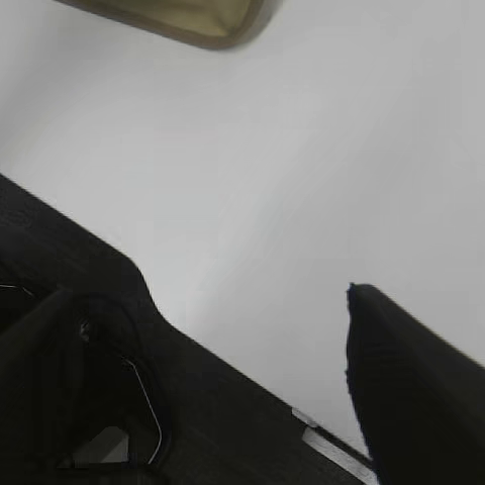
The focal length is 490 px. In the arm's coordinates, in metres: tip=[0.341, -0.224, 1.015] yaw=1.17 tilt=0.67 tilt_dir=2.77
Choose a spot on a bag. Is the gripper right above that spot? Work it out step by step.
Bag: pixel (198, 20)
Where the gripper would land: (216, 339)
Error right in the image ≈ -0.012 m
Error up in the image ≈ 0.257 m
Image right, in the arm's axes = (cos(yaw), sin(yaw)) = (cos(1.17), sin(1.17)) = (0.390, 0.921)
Image up, in the arm's axes = (-sin(yaw), cos(yaw)) = (-0.921, 0.390)
Move = error right · image right + error up · image up = -0.012 · (0.390, 0.921) + 0.257 · (-0.921, 0.390) = (-0.241, 0.089) m
Goal = tip + move = (0.341, -0.224) + (-0.241, 0.089) = (0.100, -0.135) m
Length of the move = √((-0.241)² + 0.089²) = 0.257 m
Lined up (within 0.02 m)? 0.257 ≥ 0.02, so no
